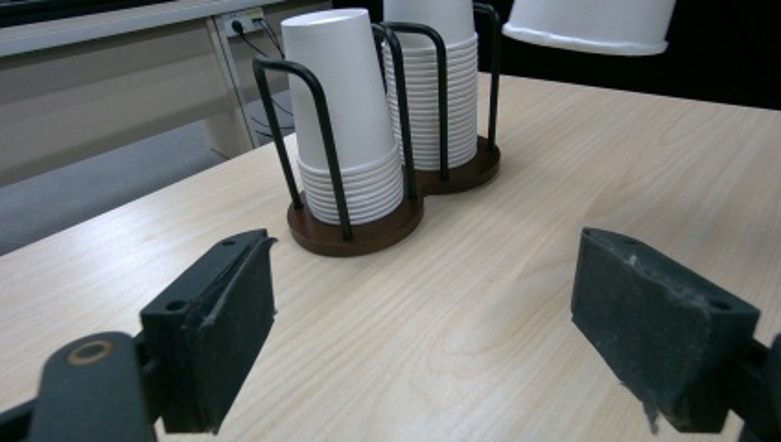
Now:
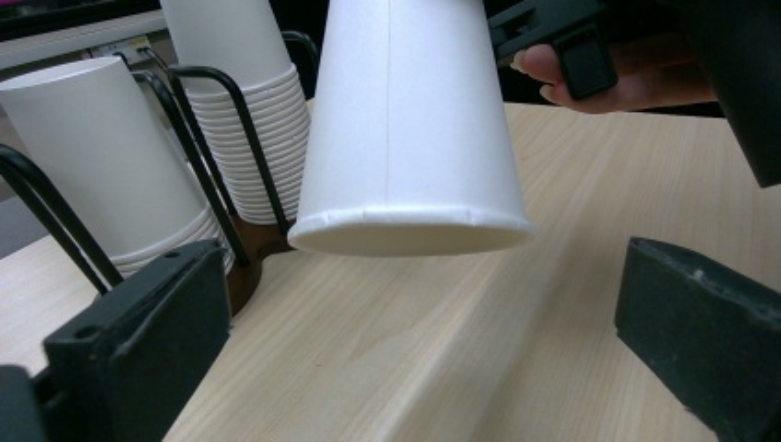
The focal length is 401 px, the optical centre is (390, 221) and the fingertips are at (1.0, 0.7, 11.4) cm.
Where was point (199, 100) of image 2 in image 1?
[407, 54]
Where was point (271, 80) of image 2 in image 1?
[461, 42]
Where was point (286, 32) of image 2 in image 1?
[476, 3]
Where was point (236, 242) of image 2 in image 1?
[414, 177]
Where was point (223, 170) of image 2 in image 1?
[410, 117]
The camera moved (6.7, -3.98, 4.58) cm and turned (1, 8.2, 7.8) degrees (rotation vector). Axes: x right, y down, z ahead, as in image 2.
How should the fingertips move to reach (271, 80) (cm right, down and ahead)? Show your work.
Match in image 1: (461, 42)
Lens distortion: small
Corrected for the turn = (461, 42) rotated by (-1, -8.2, -7.8) degrees = (379, 48)
Disparity in x = 379 − 271 = 108 px
Pixels from centre = 379 − 390 = -11 px
Depth = (focal length × move right − pixels from centre × move ahead) ÷ disparity = (401 × 6.7 − (-11) × 4.58) ÷ 108 = (2686.7 − (-50.38)) ÷ 108 = 2737.08 ÷ 108 = 25.3 cm
Right of the camera = (x − centre x) × depth ÷ focal length = (271 − 390) × 25.3 ÷ 401 = -7.5 cm
Down from the camera = (y − centre y) × depth ÷ focal length = (80 − 221) × 25.3 ÷ 401 = -8.9 cm
Offset = (right, down, depth) − fingertips = (-7.5, -8.9, 25.3) − (1.0, 0.7, 11.4) = (-8.5, -9.6, 13.9) cm
Between the fingers? no
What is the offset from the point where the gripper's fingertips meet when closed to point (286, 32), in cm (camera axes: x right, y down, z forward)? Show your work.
Match in image 1: (476, 3)
Lens distortion: small
Corrected for the turn = (476, 3) rotated by (-1, -8.2, -7.8) degrees = (388, 10)
Disparity in x = 388 − 286 = 102 px
Pixels from centre = 388 − 390 = -2 px
Depth = (focal length × move right − pixels from centre × move ahead) ÷ disparity = (401 × 6.7 − (-2) × 4.58) ÷ 102 = (2686.7 − (-9.16)) ÷ 102 = 2695.86 ÷ 102 = 26.4 cm
Right of the camera ≈ -7.0 cm
Down from the camera ≈ -12.6 cm
Offset = (right, down, depth) − fingertips = (-7.0, -12.6, 26.4) − (1.0, 0.7, 11.4) = (-8.0, -13.3, 15.0) cm
Between the fingers? no
